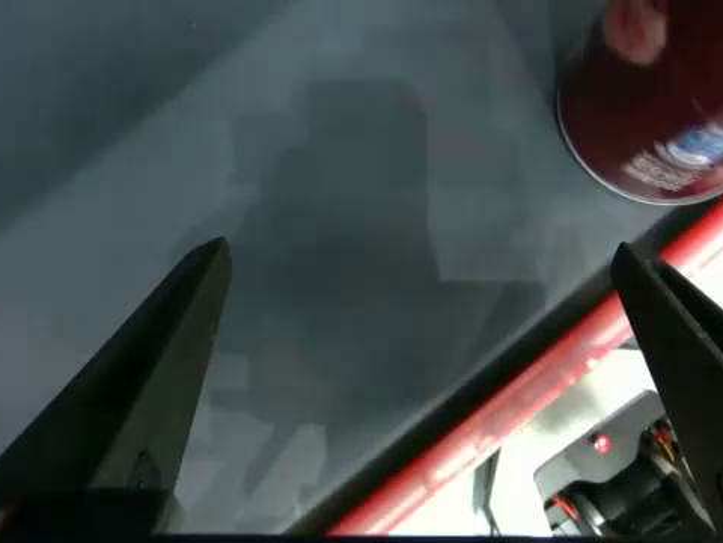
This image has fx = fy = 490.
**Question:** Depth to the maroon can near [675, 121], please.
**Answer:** Around 4.4 in.

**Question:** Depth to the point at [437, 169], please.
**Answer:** Around 6.4 in.

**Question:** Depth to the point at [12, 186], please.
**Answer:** Around 7.2 in.

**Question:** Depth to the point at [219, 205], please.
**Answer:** Around 6.7 in.

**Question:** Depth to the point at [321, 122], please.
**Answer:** Around 6.7 in.

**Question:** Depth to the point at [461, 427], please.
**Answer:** Around 5.9 in.

